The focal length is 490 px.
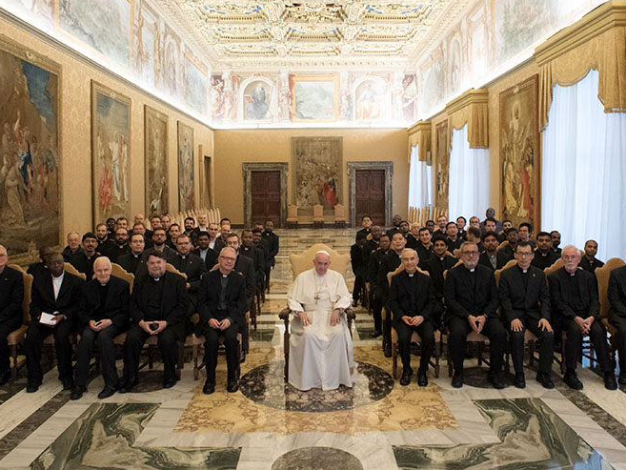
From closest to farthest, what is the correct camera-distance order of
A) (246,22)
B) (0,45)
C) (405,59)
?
(0,45)
(246,22)
(405,59)

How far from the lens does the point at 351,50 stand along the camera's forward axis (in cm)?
2136

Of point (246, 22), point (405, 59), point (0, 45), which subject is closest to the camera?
point (0, 45)

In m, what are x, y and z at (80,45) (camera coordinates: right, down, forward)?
(-5.03, -4.11, 10.51)

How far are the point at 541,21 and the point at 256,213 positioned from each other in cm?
1722

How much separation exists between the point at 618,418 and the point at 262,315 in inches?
220

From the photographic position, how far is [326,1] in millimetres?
15603

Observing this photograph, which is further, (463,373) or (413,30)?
(413,30)

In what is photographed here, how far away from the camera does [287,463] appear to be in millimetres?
3878

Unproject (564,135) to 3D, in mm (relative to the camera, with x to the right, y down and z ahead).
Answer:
(4839, -1911, 9321)

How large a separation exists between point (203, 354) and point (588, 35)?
7.77m

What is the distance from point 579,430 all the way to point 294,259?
4.21 meters

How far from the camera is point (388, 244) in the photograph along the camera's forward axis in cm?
787

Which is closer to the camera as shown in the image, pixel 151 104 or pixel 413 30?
pixel 151 104

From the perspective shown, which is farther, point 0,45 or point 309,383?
point 0,45

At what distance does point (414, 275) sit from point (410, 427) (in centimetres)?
183

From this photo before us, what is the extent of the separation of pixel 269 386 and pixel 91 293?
2.23 m

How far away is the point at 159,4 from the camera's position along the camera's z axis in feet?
49.8

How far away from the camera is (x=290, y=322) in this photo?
5837mm

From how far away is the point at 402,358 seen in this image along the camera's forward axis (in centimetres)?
546

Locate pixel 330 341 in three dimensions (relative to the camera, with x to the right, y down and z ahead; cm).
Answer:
(19, 114, 535)

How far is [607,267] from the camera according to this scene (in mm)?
5787

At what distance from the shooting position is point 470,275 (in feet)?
18.8
